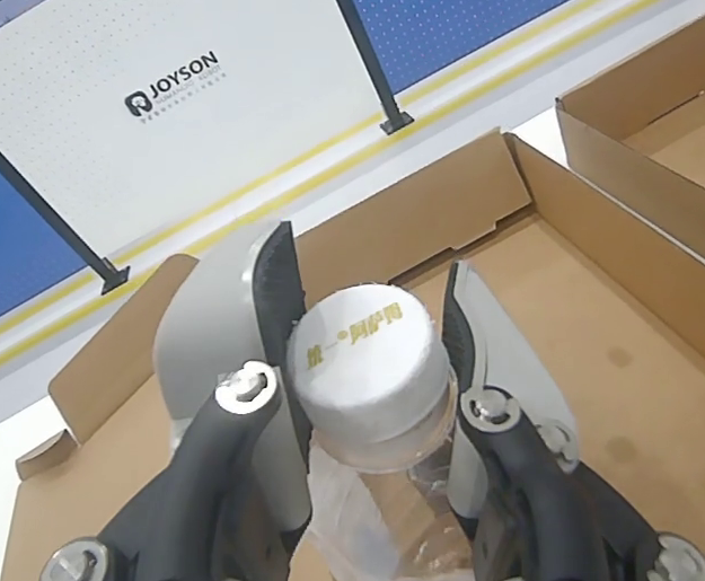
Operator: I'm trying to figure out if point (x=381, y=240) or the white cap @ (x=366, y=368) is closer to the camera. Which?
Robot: The white cap @ (x=366, y=368)
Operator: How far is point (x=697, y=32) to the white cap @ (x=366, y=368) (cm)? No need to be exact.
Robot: 45 cm
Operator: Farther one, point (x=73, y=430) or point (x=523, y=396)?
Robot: Point (x=73, y=430)
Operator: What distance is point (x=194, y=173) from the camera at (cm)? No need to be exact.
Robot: 238 cm
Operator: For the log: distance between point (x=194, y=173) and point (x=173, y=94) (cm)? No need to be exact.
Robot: 35 cm
